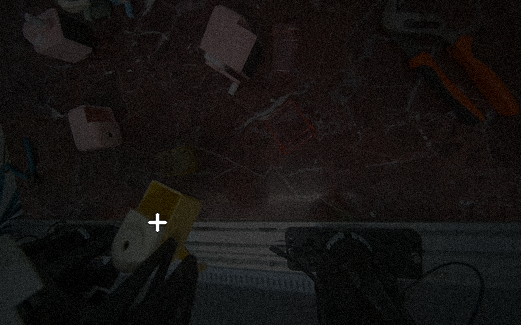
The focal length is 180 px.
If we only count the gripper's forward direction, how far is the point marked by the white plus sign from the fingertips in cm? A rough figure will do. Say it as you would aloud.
eight centimetres
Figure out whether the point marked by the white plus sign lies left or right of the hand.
left
